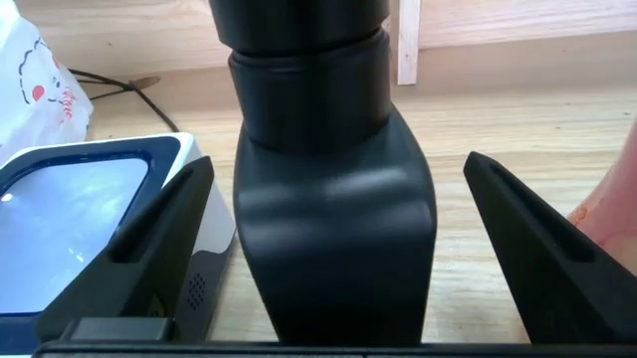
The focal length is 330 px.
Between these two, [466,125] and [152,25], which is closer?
[466,125]

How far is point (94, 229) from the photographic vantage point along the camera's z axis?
0.111 m

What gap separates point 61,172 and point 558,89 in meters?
0.339

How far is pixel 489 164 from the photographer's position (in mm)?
111

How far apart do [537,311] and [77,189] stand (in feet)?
0.527

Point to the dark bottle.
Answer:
[333, 199]

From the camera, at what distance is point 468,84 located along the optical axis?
29.4 cm

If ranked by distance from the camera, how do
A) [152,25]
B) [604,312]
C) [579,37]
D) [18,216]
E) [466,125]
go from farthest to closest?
1. [152,25]
2. [579,37]
3. [466,125]
4. [18,216]
5. [604,312]

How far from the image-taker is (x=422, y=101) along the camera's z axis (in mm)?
281

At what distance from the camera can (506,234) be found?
9.6 centimetres

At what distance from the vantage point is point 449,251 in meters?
0.163

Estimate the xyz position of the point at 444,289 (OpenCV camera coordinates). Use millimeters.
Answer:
(58, 50, 148)

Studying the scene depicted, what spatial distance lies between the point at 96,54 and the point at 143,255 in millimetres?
511

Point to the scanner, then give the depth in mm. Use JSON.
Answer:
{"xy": [81, 219], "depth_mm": 116}

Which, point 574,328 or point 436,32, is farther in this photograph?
point 436,32

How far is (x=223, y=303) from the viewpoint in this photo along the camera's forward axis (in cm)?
15.5

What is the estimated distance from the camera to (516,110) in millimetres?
250

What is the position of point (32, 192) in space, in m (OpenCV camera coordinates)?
(-0.117, 0.005, 0.132)
